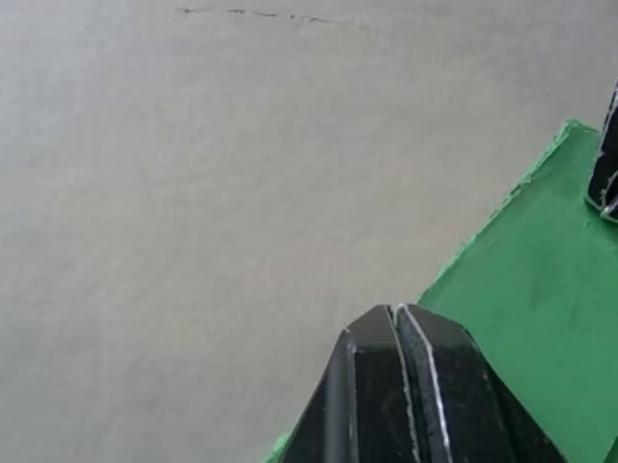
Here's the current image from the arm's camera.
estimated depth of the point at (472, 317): 11 cm
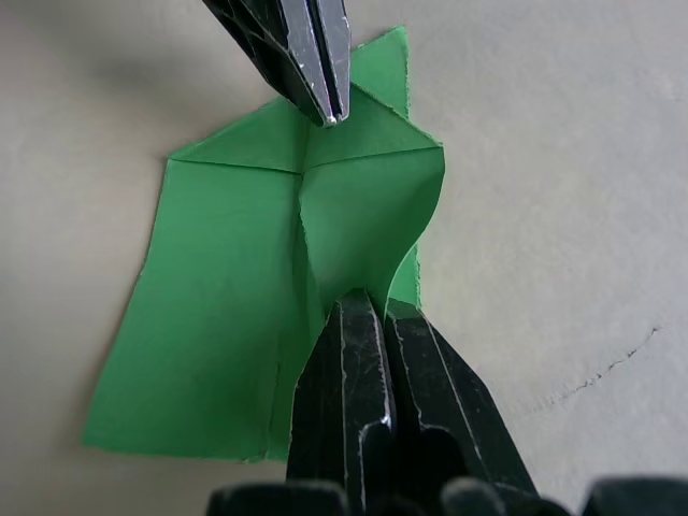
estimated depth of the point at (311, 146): 12 cm
